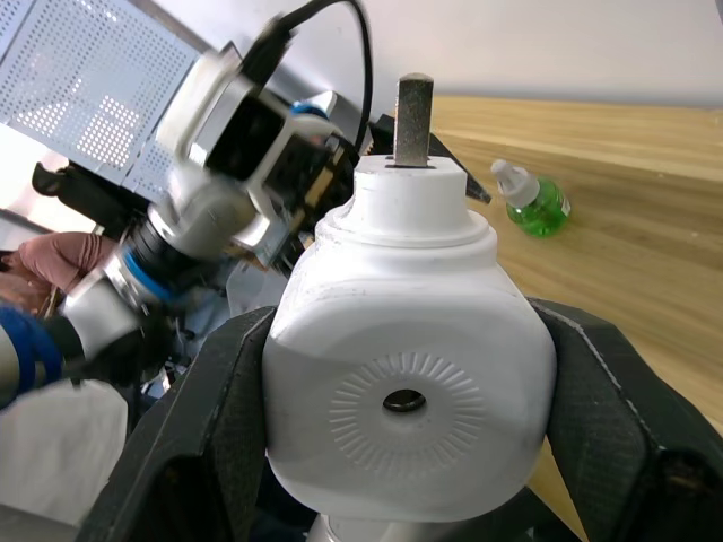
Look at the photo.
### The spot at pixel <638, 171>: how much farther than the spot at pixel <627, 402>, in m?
Approximately 0.277m.

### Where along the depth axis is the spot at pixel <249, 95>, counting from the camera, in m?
About 0.186m.

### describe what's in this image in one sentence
A wrist camera view looks past dark gripper jaws and a white plastic object with a flat metal prong, with another robot arm on the left and a small green bottle on a wooden surface at right.

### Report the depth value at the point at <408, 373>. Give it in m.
0.080m or so.

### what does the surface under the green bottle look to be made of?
Light-coloured wood

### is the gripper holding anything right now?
Yes, it seems to have a white plastic object with a flat metal prong between its jaws.

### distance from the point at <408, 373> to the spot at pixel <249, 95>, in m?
Roughly 0.152m.

